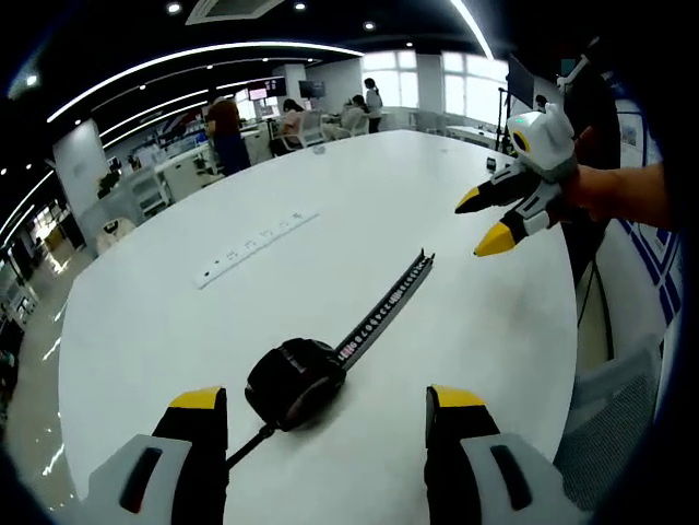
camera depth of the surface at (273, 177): 0.740 meters.
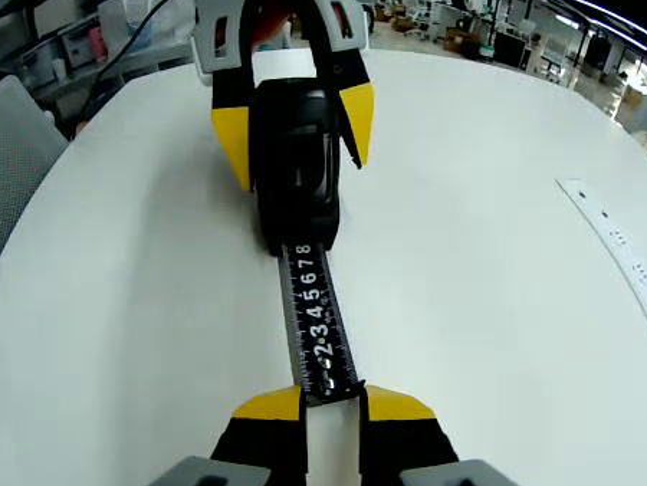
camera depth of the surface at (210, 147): 0.254 meters.
